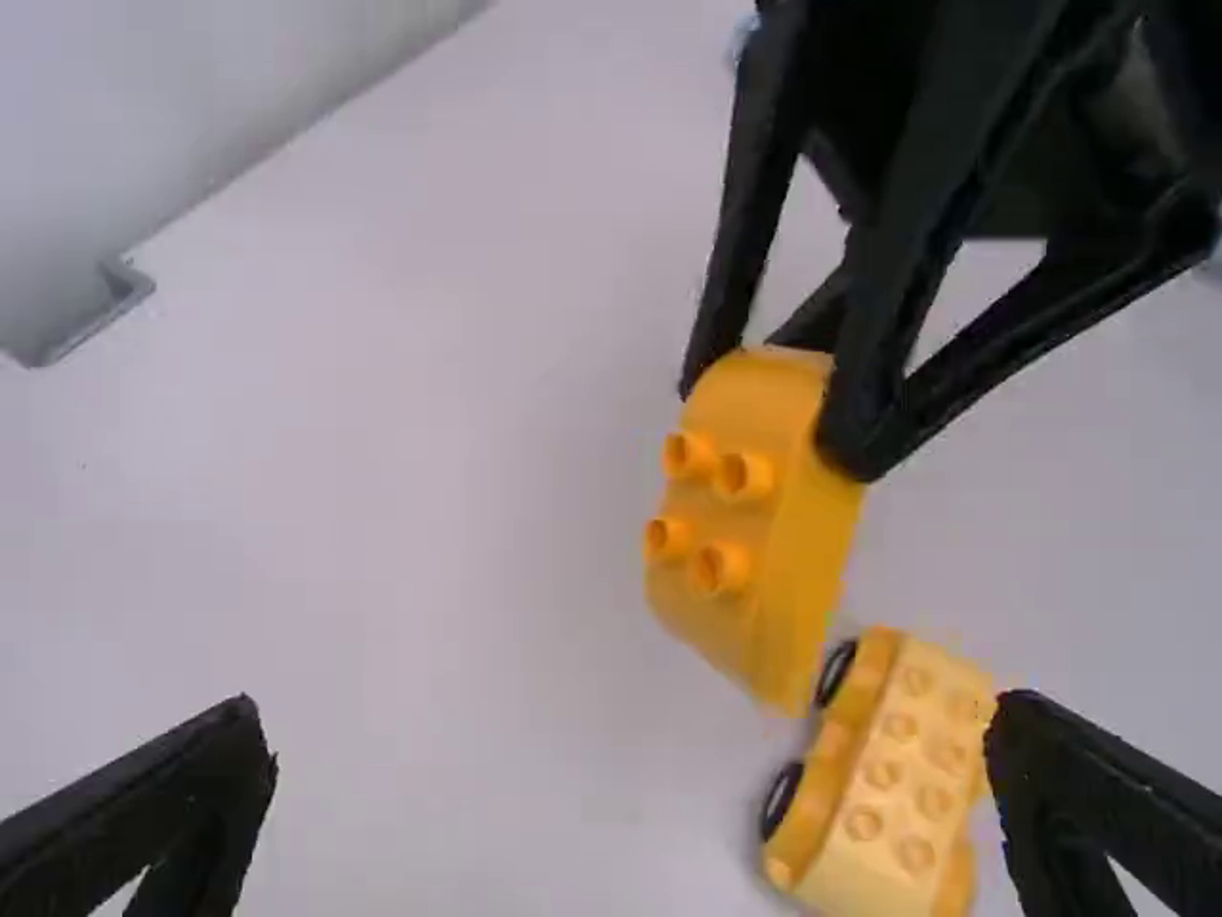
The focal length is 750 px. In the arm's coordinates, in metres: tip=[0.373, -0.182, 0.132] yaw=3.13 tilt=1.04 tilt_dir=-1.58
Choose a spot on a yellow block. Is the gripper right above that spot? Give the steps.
Yellow block: pixel (749, 507)
Where the gripper would land: (633, 869)
Error right in the image ≈ 0.020 m
Error up in the image ≈ 0.037 m
Image right, in the arm's axes = (cos(yaw), sin(yaw)) = (cos(3.13), sin(3.13)) = (-1.000, 0.012)
Image up, in the arm's axes = (-sin(yaw), cos(yaw)) = (-0.012, -1.000)
Move = error right · image right + error up · image up = 0.020 · (-1.000, 0.012) + 0.037 · (-0.012, -1.000) = (-0.020, -0.037) m
Goal = tip + move = (0.373, -0.182) + (-0.020, -0.037) = (0.353, -0.219) m
Length of the move = √((-0.020)² + (-0.037)²) = 0.042 m
Lined up (within 0.02 m)? 0.042 ≥ 0.02, so no
